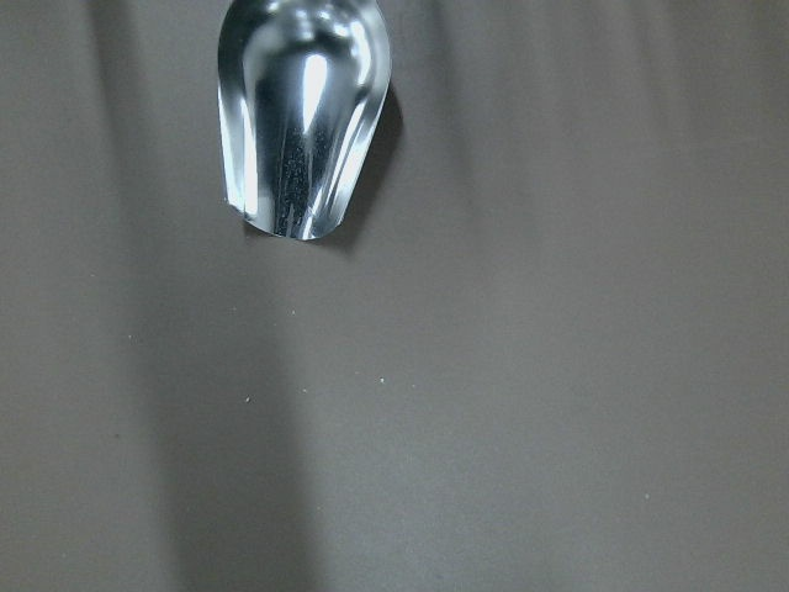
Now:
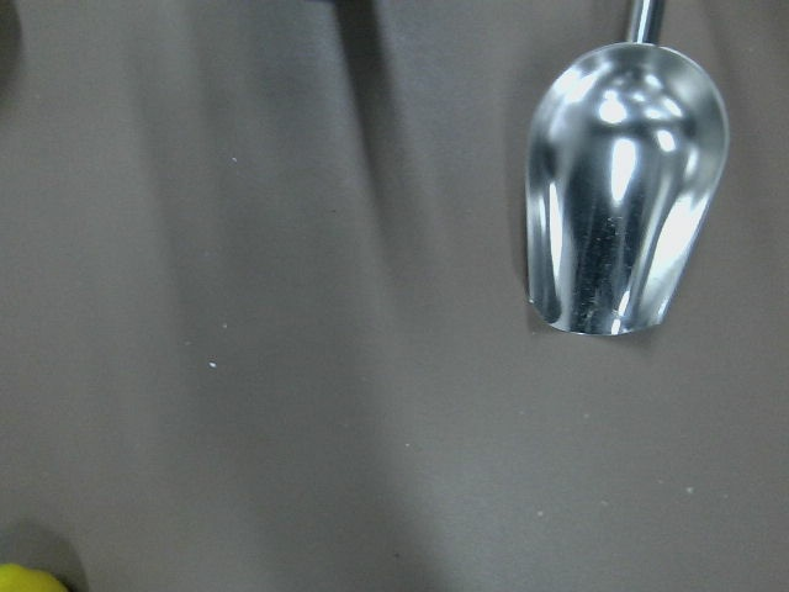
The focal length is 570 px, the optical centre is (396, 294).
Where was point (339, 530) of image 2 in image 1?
[65, 414]
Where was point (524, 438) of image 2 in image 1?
[237, 331]
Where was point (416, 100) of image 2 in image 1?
[144, 16]
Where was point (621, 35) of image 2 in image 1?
out of view
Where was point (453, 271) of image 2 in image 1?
[175, 177]
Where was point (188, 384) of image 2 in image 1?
out of view
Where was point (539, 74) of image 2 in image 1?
out of view
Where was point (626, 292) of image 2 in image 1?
[318, 196]
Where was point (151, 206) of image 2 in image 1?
out of view
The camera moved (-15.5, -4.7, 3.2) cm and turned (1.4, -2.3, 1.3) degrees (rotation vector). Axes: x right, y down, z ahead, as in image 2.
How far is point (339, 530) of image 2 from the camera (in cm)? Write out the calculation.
In image 1: (65, 414)
Lens distortion: small
With the camera's turn undone = (65, 414) rotated by (-1.4, 2.3, -1.3) degrees = (96, 433)
Shift in x = 96 - 339 = -243 px
Pixels from centre = 96 - 396 = -300 px
Depth = (focal length · move right - pixels from centre · move ahead) / shift = (570 · (-15.5) - (-300) · 3.2) / (-243) = (-8835 - (-960)) / (-243) = -7875 / (-243) = 32.4 cm
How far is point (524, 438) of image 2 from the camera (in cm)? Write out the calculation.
In image 1: (237, 331)
Lens distortion: small
With the camera's turn undone = (237, 331) rotated by (-1.4, 2.3, -1.3) degrees = (262, 348)
Shift in x = 262 - 524 = -262 px
Pixels from centre = 262 - 396 = -134 px
Depth = (focal length · move right - pixels from centre · move ahead) / shift = (570 · (-15.5) - (-134) · 3.2) / (-262) = (-8835 - (-428.8)) / (-262) = -8406.2 / (-262) = 32.1 cm
